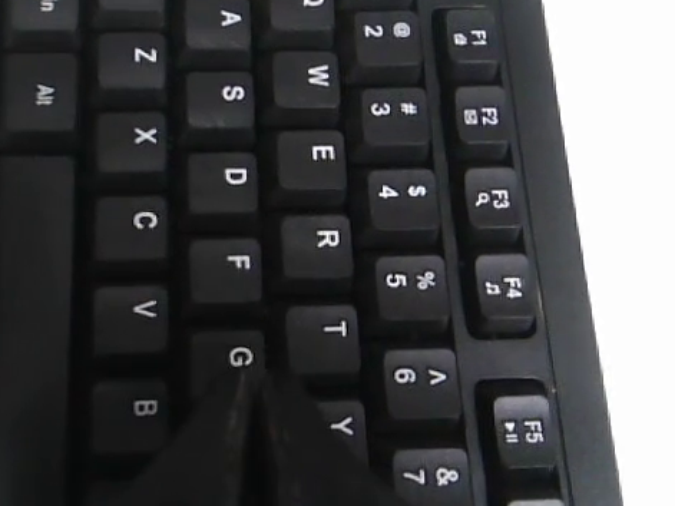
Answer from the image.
gripper axis vs the keyboard located at <204, 159>: inside 0.02 metres? Write 1 for yes and 0 for no.
Answer: 0
By how much should the gripper move forward to bring its tips level with the keyboard located at <204, 159>? No need to be exact. Tell me briefly.
Answer: Around 0.05 metres forward.
